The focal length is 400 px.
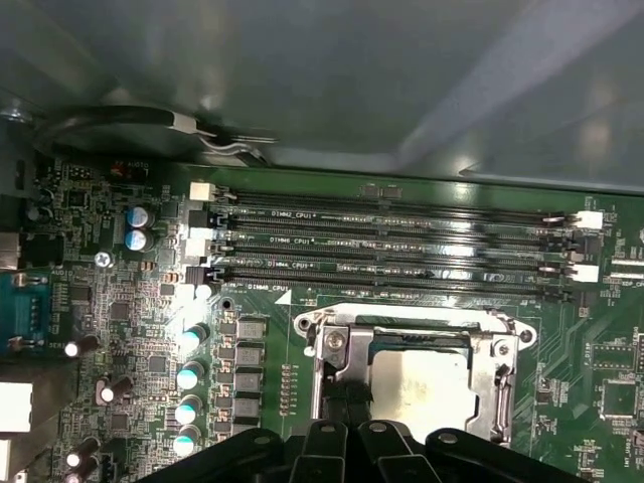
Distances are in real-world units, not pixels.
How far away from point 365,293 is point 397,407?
0.159 feet

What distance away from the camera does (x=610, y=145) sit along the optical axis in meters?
0.11

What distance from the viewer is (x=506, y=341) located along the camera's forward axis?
16.6 cm

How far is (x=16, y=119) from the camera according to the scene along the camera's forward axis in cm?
11.0

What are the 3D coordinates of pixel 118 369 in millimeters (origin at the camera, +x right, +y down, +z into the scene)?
(-84, 51, 163)

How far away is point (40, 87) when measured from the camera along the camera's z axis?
3.71 inches

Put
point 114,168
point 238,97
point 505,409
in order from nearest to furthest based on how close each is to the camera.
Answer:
point 238,97, point 114,168, point 505,409

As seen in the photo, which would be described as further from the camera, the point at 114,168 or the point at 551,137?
the point at 114,168

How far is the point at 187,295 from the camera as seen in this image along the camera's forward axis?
16.4cm

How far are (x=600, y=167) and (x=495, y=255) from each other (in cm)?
5.0

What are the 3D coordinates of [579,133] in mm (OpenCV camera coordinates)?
(65, -29, 100)

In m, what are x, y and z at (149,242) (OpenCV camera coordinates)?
(-0.069, -0.002, 0.159)

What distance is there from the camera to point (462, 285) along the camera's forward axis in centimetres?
16.8

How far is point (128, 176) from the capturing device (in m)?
0.15

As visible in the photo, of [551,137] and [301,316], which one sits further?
[301,316]

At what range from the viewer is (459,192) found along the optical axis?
0.17m

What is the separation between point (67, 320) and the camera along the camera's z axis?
0.16 metres

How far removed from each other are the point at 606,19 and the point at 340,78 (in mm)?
47

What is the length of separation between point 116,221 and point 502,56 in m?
0.15

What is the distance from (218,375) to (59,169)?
0.350 feet

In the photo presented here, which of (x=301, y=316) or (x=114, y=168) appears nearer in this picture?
(x=114, y=168)

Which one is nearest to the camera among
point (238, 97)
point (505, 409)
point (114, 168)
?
point (238, 97)

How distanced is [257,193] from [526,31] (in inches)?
4.65
